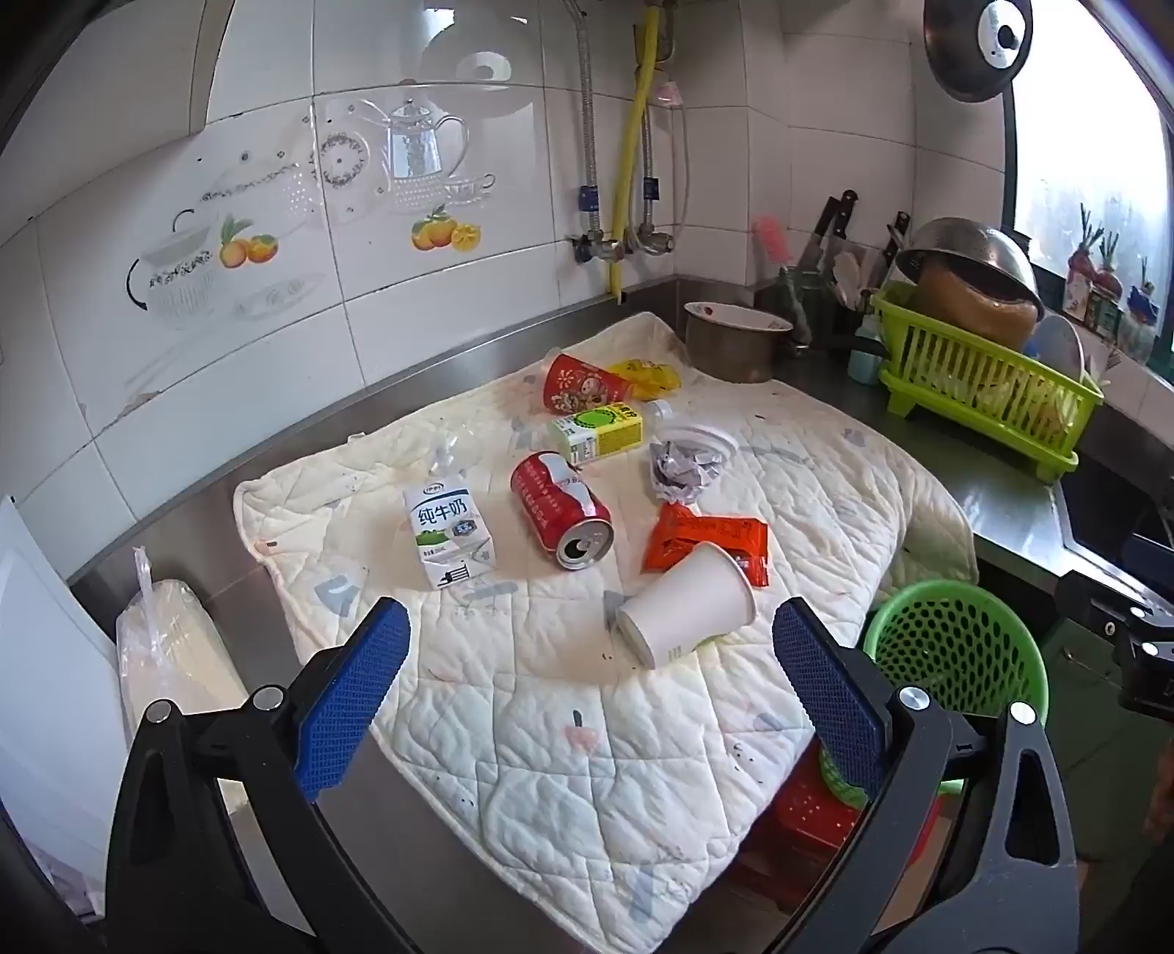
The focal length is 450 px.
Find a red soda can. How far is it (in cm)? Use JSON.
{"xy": [572, 525], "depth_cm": 36.5}
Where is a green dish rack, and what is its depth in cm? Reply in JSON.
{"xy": [968, 379], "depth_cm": 48.6}
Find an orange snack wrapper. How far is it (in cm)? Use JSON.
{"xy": [679, 531], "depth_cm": 38.4}
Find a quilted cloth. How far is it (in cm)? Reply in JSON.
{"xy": [605, 783], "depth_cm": 24.2}
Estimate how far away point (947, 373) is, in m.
0.517
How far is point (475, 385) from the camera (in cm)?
57.6
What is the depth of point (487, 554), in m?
0.386
